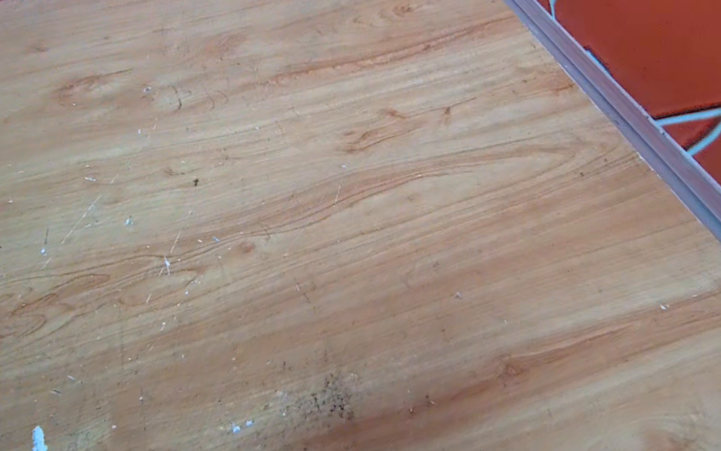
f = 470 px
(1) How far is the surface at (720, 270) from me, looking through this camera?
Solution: 26.7 centimeters
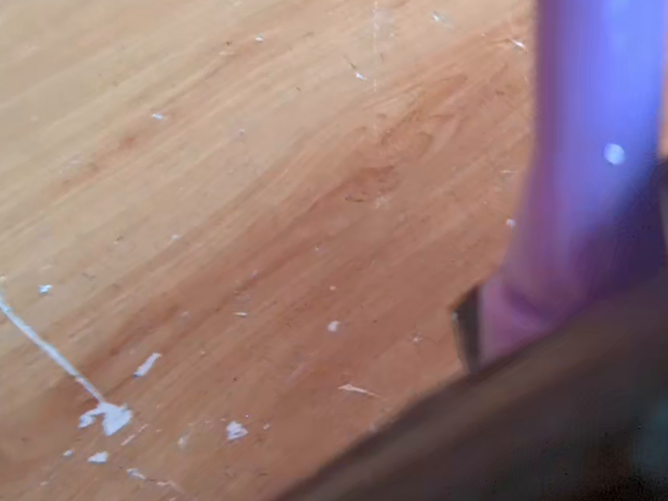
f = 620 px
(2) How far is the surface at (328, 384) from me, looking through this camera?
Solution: 25.2 centimeters
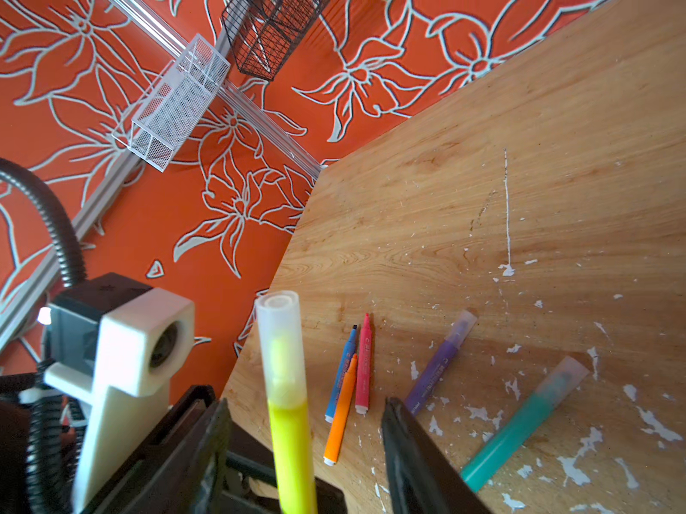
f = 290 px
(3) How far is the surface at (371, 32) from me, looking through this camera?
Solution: 54.6 centimeters
